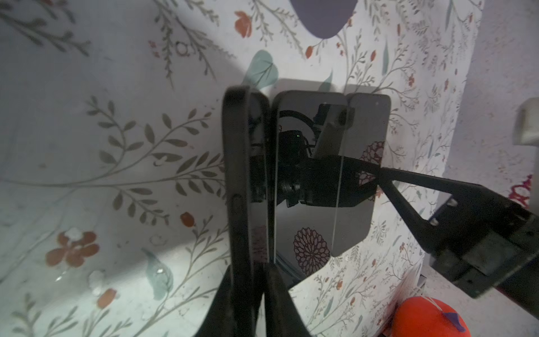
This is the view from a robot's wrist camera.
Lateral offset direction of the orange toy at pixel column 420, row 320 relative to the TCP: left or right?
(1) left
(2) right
2
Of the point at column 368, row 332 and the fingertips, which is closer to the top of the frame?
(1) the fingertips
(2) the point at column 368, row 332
1
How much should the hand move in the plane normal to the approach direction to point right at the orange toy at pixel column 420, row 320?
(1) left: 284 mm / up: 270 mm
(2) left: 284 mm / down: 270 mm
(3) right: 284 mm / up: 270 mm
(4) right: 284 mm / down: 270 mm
4
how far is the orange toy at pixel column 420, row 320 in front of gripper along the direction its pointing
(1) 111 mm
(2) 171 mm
1
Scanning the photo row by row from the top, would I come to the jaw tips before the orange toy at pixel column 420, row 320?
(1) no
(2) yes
2
